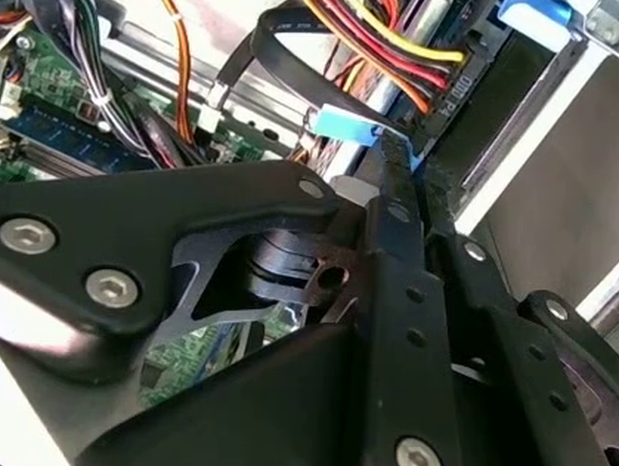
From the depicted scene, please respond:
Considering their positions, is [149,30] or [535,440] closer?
[535,440]

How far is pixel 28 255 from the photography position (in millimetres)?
73

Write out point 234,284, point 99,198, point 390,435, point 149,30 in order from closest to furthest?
1. point 390,435
2. point 99,198
3. point 234,284
4. point 149,30

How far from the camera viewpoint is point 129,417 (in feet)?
0.238

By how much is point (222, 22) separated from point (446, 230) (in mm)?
212

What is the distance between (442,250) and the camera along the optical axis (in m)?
0.120

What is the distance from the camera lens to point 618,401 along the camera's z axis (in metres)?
0.096

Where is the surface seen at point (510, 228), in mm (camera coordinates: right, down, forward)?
(95, -2, 270)

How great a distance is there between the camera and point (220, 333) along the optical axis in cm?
36.6

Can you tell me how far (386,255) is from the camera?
0.330 ft

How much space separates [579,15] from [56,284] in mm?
123

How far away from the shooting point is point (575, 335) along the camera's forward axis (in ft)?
0.351

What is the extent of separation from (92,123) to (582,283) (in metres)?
0.241

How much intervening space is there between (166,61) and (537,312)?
0.808 feet

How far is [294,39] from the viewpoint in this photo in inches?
11.38

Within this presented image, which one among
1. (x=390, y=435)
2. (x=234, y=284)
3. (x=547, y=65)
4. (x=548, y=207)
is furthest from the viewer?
(x=548, y=207)

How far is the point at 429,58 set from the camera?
0.139 metres

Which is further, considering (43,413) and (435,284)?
(435,284)

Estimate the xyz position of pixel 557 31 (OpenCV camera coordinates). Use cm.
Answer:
(5.6, -4.5, 12.6)

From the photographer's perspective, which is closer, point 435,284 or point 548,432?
point 548,432

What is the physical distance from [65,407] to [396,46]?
0.355 feet

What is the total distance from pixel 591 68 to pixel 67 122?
254 mm

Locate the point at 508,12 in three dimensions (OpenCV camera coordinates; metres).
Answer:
(0.045, -0.049, 0.127)
